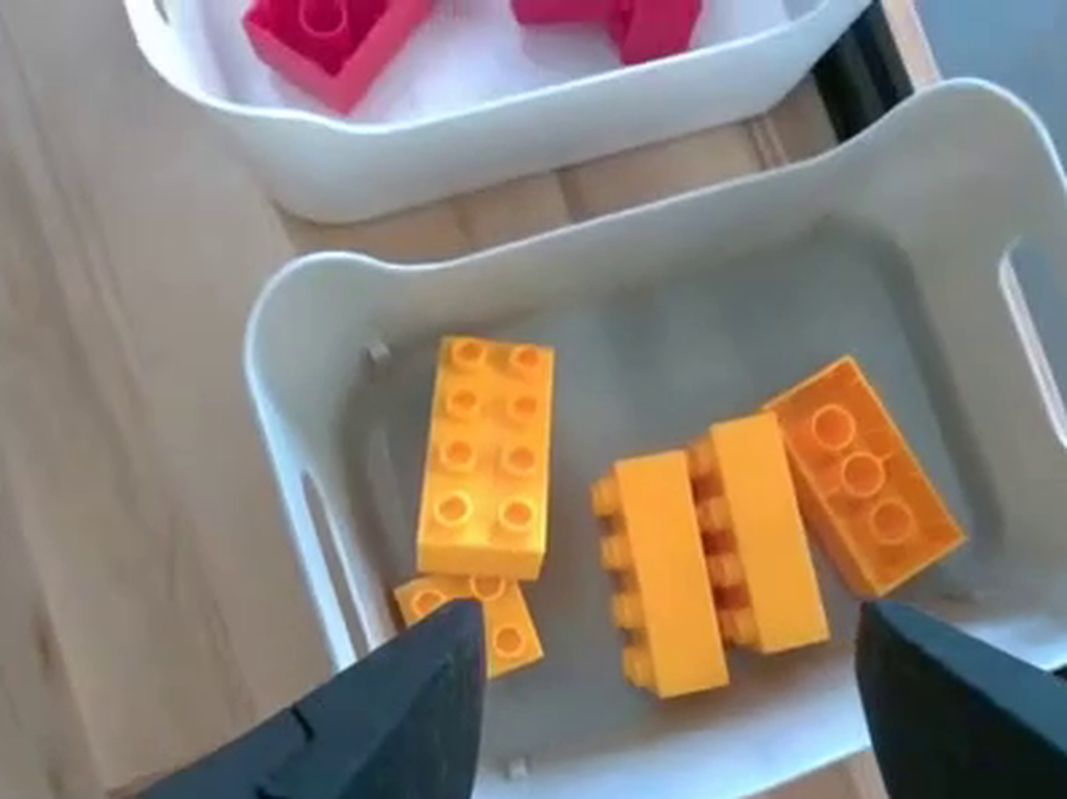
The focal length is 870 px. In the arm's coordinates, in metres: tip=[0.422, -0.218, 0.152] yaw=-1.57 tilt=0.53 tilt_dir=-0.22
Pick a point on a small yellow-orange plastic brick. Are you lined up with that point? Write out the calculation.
Small yellow-orange plastic brick: at (644, 505)
Where the gripper would land: (567, 626)
Gap right in the picture ≈ 0.017 m
Gap up in the picture ≈ 0.032 m
Picture right, in the arm's axes = (cos(yaw), sin(yaw)) = (cos(-1.57), sin(-1.57)) = (0.001, -1.000)
Picture up, in the arm's axes = (-sin(yaw), cos(yaw)) = (1.000, 0.001)
Move = gap right × picture right + gap up × picture up = 0.017 × (0.001, -1.000) + 0.032 × (1.000, 0.001) = (0.032, -0.017) m
Goal = tip + move = (0.422, -0.218) + (0.032, -0.017) = (0.454, -0.235) m
Distance to move = √(0.032² + (-0.017)²) = 0.036 m
Lined up (within 0.02 m)? 0.036 ≥ 0.02, so no
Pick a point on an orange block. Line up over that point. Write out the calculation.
Orange block: at (508, 647)
Where the gripper would land: (567, 626)
Gap right in the picture ≈ -0.019 m
Gap up in the picture ≈ -0.006 m
Picture right, in the arm's axes = (cos(yaw), sin(yaw)) = (cos(-1.57), sin(-1.57)) = (0.001, -1.000)
Picture up, in the arm's axes = (-sin(yaw), cos(yaw)) = (1.000, 0.001)
Move = gap right × picture right + gap up × picture up = -0.019 × (0.001, -1.000) + (-0.006) × (1.000, 0.001) = (-0.006, 0.019) m
Goal = tip + move = (0.422, -0.218) + (-0.006, 0.019) = (0.416, -0.199) m
Distance to move = √((-0.006)² + 0.019²) = 0.01992 m
Lined up to begin with (within 0.02 m)? 0.01992 < 0.02, so yes
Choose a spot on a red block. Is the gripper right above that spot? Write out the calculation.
Red block: at (328, 41)
Where the gripper would land: (567, 626)
Gap right in the picture ≈ -0.073 m
Gap up in the picture ≈ 0.164 m
Picture right, in the arm's axes = (cos(yaw), sin(yaw)) = (cos(-1.57), sin(-1.57)) = (0.001, -1.000)
Picture up, in the arm's axes = (-sin(yaw), cos(yaw)) = (1.000, 0.001)
Move = gap right × picture right + gap up × picture up = -0.073 × (0.001, -1.000) + 0.164 × (1.000, 0.001) = (0.164, 0.073) m
Goal = tip + move = (0.422, -0.218) + (0.164, 0.073) = (0.586, -0.145) m
Distance to move = √(0.164² + 0.073²) = 0.180 m
Lined up (within 0.02 m)? 0.180 ≥ 0.02, so no
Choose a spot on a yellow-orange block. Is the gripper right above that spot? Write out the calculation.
Yellow-orange block: at (888, 532)
Where the gripper would land: (567, 626)
Gap right in the picture ≈ 0.092 m
Gap up in the picture ≈ 0.027 m
Picture right, in the arm's axes = (cos(yaw), sin(yaw)) = (cos(-1.57), sin(-1.57)) = (0.001, -1.000)
Picture up, in the arm's axes = (-sin(yaw), cos(yaw)) = (1.000, 0.001)
Move = gap right × picture right + gap up × picture up = 0.092 × (0.001, -1.000) + 0.027 × (1.000, 0.001) = (0.027, -0.092) m
Goal = tip + move = (0.422, -0.218) + (0.027, -0.092) = (0.449, -0.310) m
Distance to move = √(0.027² + (-0.092)²) = 0.096 m
Lined up (within 0.02 m)? 0.096 ≥ 0.02, so no
